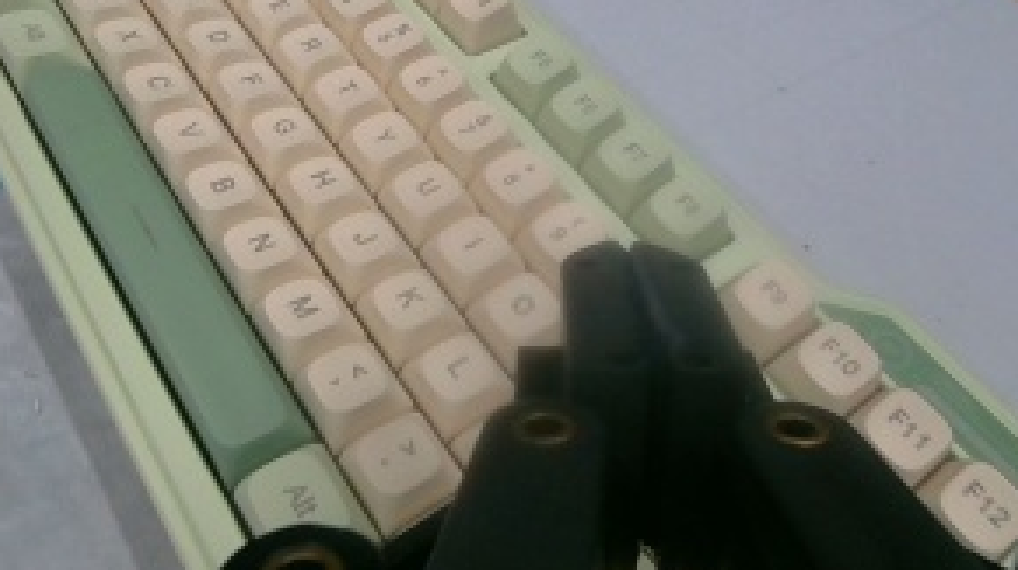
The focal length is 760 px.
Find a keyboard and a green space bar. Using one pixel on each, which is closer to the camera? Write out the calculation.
Keyboard: at (320, 148), depth ≈ 17.9 cm
Green space bar: at (246, 417), depth ≈ 13.9 cm
Comparison: 13.9 < 17.9
Closer to the camera: green space bar
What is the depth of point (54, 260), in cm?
16.1
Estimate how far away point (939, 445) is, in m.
0.147
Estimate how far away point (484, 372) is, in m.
0.151
